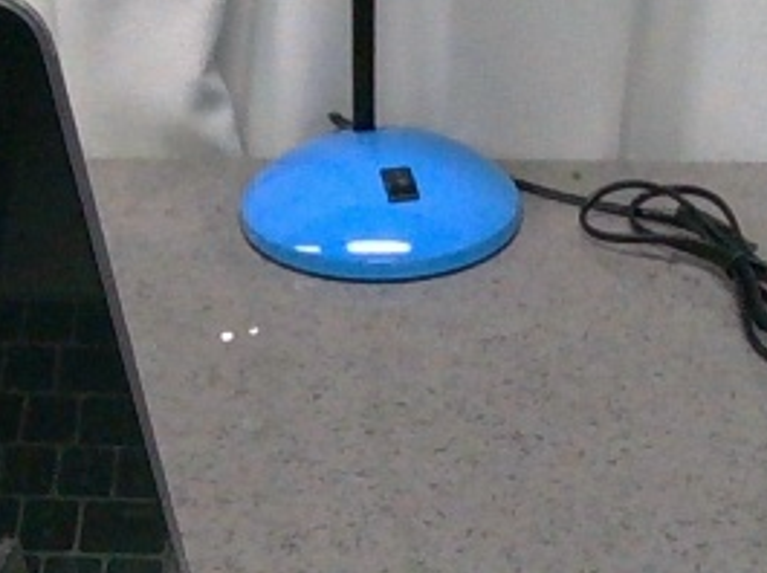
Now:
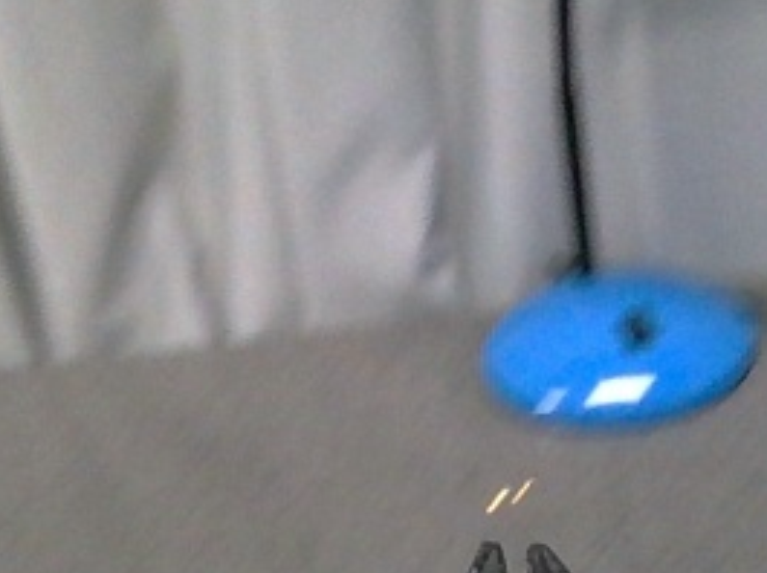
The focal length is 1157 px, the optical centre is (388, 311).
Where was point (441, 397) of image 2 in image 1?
[193, 234]
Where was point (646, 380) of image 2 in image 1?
[402, 235]
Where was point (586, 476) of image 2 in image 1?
[323, 321]
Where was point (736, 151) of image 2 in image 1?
[533, 25]
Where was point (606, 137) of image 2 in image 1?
out of view
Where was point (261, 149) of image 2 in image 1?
out of view
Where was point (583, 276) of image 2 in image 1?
[360, 130]
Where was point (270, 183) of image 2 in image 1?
out of view
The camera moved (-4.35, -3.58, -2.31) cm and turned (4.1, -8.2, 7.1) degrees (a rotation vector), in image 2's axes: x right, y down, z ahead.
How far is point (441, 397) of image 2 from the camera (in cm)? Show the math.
In image 1: (193, 234)
Lens distortion: small
With the camera's turn undone = (193, 234) rotated by (-4.1, 8.2, -7.1) degrees = (357, 331)
Shift in x = 357 − 441 = -84 px
Pixels from centre = 357 − 388 = -31 px
Depth = (focal length × move right − pixels from centre × move ahead) / shift = (1157 × (-4.35) − (-31) × (-2.31)) / (-84) = (-5032.95 − 71.61) / (-84) = -5104.56 / (-84) = 60.8 cm
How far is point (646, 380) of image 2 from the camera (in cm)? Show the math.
In image 1: (402, 235)
Lens distortion: small
With the camera's turn undone = (402, 235) rotated by (-4.1, 8.2, -7.1) degrees = (564, 306)
Shift in x = 564 − 646 = -82 px
Pixels from centre = 564 − 388 = 176 px
Depth = (focal length × move right − pixels from centre × move ahead) / shift = (1157 × (-4.35) − 176 × (-2.31)) / (-82) = (-5032.95 − (-406.56)) / (-82) = -4626.39 / (-82) = 56.4 cm
